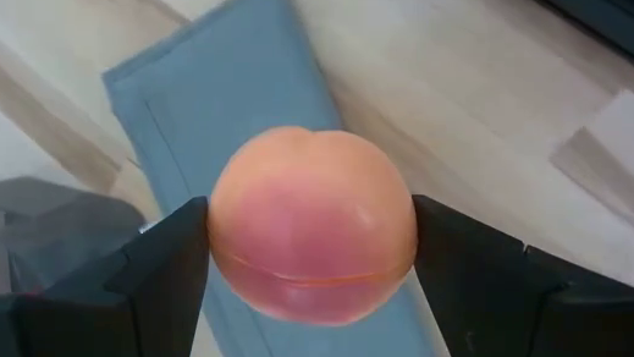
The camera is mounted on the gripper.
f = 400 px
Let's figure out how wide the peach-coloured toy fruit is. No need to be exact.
~5 centimetres
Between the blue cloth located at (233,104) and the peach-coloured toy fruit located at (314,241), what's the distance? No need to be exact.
~13 centimetres
